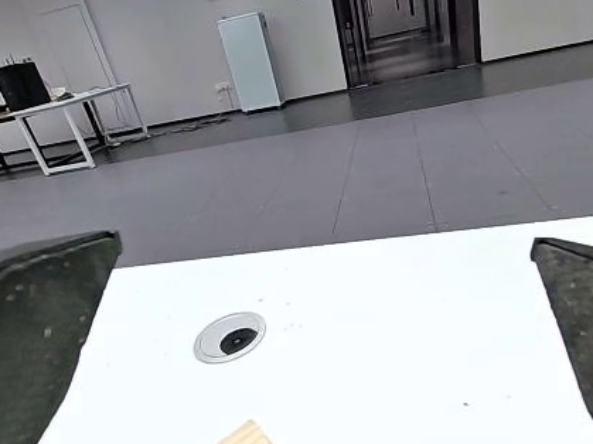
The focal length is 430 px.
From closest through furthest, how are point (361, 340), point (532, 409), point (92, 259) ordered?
point (92, 259)
point (532, 409)
point (361, 340)

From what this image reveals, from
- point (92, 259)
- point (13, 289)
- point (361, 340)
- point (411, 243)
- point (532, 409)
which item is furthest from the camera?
point (411, 243)

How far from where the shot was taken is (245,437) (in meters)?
0.231

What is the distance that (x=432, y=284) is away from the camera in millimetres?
344

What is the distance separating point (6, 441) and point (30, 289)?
0.87 inches

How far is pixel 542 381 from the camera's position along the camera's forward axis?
0.786 feet

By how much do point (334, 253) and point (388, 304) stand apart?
0.343 feet

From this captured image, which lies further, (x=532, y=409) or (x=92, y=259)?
(x=532, y=409)

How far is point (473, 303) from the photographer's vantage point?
0.312 meters

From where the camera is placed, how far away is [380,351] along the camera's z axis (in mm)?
294

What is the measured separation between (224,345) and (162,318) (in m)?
0.087

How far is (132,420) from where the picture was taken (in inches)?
11.64

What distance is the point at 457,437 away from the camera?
0.223m

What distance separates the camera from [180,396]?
1.000 feet

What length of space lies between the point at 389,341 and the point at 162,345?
186 mm

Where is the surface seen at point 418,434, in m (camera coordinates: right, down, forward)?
(0.066, 0.115, 0.230)

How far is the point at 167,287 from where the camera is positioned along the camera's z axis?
1.475 ft

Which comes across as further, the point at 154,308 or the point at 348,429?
the point at 154,308

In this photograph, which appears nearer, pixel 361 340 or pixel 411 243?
pixel 361 340

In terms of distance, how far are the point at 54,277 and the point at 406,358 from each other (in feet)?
0.813

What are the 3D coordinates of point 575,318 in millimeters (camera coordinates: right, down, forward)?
(53, 18, 78)

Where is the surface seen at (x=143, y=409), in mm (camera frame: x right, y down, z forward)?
(-103, 127, 302)

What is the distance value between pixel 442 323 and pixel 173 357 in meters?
0.207
